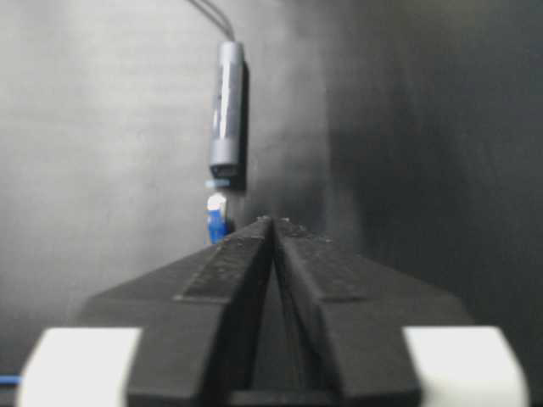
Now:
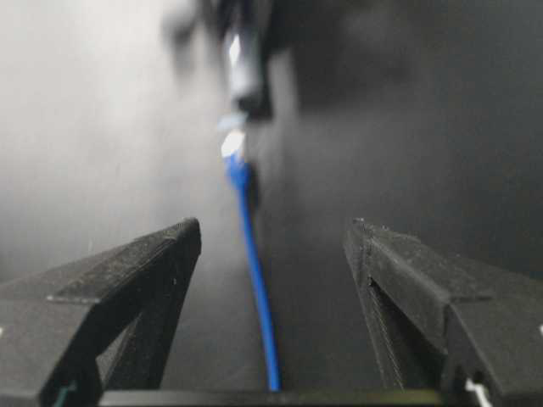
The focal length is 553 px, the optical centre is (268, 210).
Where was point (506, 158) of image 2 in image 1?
[449, 240]
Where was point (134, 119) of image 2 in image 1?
[128, 171]
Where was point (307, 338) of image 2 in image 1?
[264, 381]
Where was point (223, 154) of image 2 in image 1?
[209, 208]
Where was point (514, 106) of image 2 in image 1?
[459, 197]
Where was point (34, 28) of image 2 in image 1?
[47, 80]
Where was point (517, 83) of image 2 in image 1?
[462, 178]
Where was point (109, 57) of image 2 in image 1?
[112, 114]
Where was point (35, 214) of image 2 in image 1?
[25, 245]
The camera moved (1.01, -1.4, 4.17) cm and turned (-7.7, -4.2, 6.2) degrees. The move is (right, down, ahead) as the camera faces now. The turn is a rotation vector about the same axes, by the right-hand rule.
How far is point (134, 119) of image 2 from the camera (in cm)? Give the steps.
In image 1: (128, 171)
Lens distortion: small
Without the rotation = (128, 171) rotated by (7.7, 4.2, -6.2) degrees = (161, 110)
Disparity in x = 161 - 134 = 27 px
Pixels from centre = 161 - 268 = -107 px
Depth = (focal length * move right - pixels from centre * move ahead) / disparity = (553 * 1.01 - (-107) * 4.17) / 27 = (558.53 - (-446.19)) / 27 = 1004.72 / 27 = 37.2 cm
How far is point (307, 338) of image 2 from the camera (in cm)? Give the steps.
In image 1: (264, 381)
Lens distortion: small
Without the rotation = (264, 381) rotated by (7.7, 4.2, -6.2) degrees = (318, 300)
Disparity in y = 300 - 338 = -38 px
Pixels from centre = 300 - 210 = 90 px
Depth = (focal length * move down - pixels from centre * move ahead) / disparity = (553 * (-1.4) - 90 * 4.17) / (-38) = (-774.2 - 375.3) / (-38) = -1149.5 / (-38) = 30.2 cm
